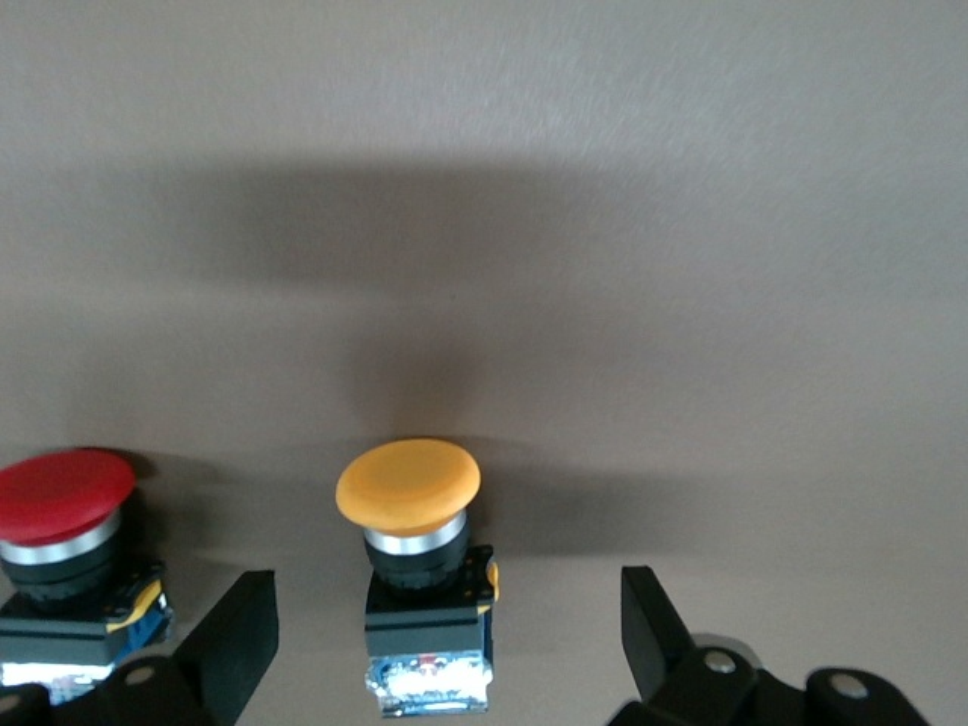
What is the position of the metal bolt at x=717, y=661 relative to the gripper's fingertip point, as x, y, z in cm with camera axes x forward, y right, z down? (-6.1, 5.1, -0.7)
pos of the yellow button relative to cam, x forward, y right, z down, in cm (15.8, -2.3, 3.4)
